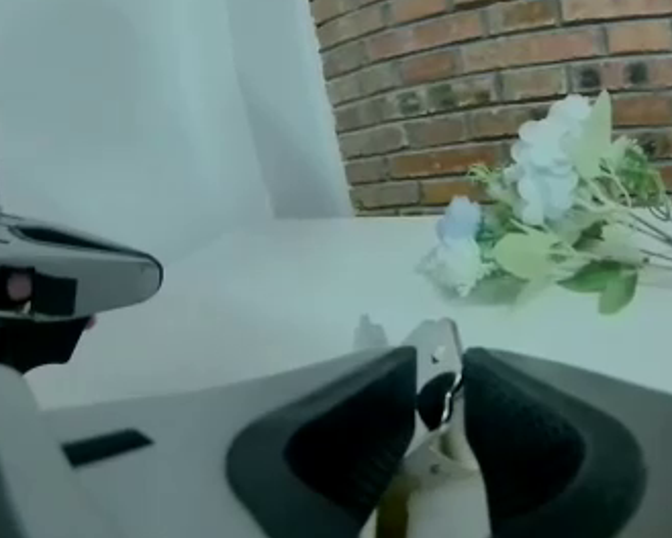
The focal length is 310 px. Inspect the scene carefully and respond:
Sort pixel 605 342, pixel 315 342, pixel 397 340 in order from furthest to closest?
1. pixel 315 342
2. pixel 397 340
3. pixel 605 342

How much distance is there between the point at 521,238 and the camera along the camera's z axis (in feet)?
0.473

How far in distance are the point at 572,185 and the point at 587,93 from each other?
1.187 feet

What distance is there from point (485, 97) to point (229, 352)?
505 mm

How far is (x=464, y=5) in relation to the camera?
35.7 cm

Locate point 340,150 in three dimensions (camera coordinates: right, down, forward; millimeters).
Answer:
(1, -256, 652)

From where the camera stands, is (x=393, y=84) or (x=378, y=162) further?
(x=378, y=162)

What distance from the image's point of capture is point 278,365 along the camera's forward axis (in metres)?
0.222

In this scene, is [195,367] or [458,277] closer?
[458,277]

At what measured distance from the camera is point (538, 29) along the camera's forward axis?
31.2cm

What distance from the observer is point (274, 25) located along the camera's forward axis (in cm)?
49.4

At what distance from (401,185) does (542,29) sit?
15.52 inches

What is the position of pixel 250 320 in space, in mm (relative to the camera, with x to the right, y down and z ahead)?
(-75, 45, 283)

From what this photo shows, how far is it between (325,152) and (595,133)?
1.841 feet

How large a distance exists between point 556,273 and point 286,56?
1.980 feet

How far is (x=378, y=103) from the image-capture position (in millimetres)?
542

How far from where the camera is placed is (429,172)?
1.808 ft

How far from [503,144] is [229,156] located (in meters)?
0.492

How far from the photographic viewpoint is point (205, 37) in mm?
464

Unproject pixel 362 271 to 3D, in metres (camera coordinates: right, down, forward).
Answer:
(0.025, 0.002, 0.298)

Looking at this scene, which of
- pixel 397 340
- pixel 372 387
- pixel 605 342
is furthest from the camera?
pixel 397 340

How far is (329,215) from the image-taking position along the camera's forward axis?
66.9cm

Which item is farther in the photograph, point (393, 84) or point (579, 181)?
point (393, 84)
